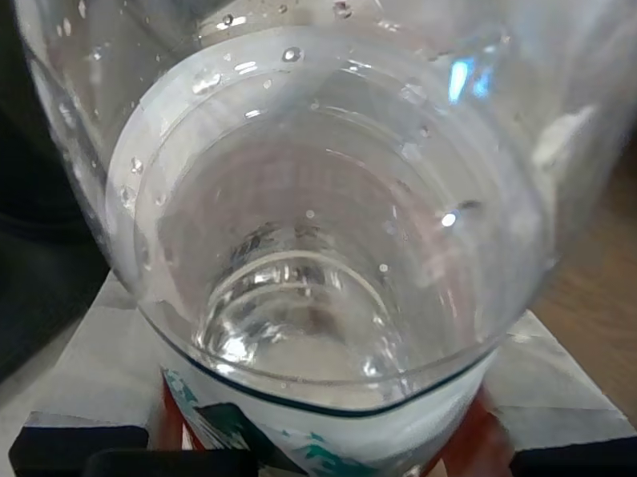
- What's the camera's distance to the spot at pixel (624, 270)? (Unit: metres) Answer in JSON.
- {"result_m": 1.34}
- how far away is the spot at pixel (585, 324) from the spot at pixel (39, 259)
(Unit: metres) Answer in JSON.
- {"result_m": 1.24}
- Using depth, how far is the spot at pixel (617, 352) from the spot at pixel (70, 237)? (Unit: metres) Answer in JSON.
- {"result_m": 1.26}
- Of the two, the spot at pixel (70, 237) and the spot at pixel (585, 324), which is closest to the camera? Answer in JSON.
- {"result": "spot at pixel (70, 237)"}
